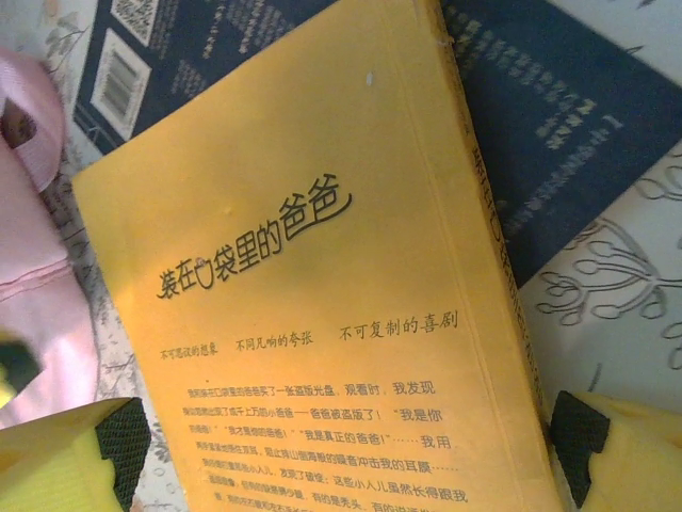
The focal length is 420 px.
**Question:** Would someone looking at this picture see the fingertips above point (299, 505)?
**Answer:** Yes.

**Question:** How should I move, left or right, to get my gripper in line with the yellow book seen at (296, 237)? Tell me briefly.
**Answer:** Going by the photo, left.

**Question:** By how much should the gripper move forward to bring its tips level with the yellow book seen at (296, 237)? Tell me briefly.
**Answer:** Around 33 millimeters to go.

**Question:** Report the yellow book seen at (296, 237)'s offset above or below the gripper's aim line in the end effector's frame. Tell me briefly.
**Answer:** 29 millimeters up.

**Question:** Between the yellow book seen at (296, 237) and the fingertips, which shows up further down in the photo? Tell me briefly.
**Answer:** The fingertips are further down in the photo.

